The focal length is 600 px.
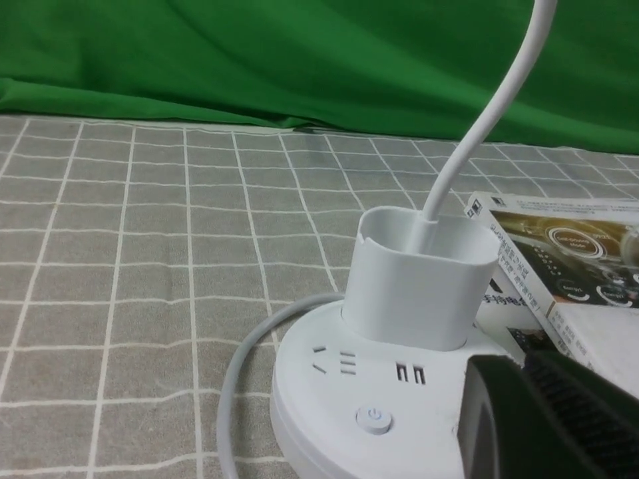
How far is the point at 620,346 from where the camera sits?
34.0 cm

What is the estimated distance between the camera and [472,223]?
0.33 m

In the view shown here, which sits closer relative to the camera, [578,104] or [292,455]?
[292,455]

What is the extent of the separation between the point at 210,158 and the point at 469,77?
30.1cm

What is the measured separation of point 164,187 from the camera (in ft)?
1.63

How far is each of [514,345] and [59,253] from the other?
30.0cm

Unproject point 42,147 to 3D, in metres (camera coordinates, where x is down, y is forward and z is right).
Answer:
(-0.082, 0.528, -0.247)

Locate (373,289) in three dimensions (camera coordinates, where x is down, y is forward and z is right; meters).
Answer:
(0.026, 0.309, 0.027)

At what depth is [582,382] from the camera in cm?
10.5

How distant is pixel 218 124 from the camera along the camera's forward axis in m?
0.63

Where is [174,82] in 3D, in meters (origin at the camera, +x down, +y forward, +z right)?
(-0.165, 0.629, -0.153)

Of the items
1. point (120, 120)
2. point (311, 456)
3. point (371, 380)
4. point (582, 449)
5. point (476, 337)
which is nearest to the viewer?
point (582, 449)

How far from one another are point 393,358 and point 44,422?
174 millimetres

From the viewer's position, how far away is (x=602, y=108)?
2.296 feet

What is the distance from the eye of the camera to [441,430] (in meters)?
0.28

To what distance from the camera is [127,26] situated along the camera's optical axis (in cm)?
59.8

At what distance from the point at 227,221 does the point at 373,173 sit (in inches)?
6.74

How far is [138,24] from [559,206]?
16.94 inches

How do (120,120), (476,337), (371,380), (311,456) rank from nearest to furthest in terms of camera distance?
(311,456) → (371,380) → (476,337) → (120,120)

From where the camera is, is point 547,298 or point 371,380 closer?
point 371,380

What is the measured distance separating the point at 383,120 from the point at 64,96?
0.33 metres

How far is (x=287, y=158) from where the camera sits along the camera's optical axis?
581mm

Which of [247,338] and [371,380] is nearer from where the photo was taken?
[371,380]
